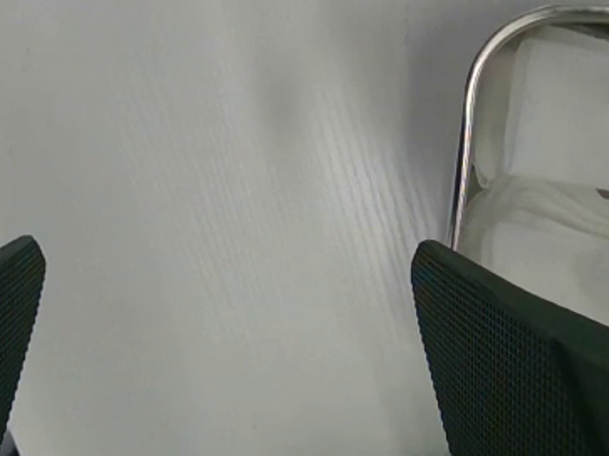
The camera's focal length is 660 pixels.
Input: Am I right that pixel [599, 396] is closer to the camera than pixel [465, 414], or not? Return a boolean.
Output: True
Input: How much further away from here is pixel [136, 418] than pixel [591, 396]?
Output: 11.2 in.
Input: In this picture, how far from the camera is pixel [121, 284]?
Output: 13.3 in.
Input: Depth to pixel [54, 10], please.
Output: 11.5 in.
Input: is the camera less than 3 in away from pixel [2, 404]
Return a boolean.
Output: False
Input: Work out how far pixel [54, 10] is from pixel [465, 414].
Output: 10.3 in.
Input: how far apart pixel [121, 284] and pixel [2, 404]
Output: 8.6 in.
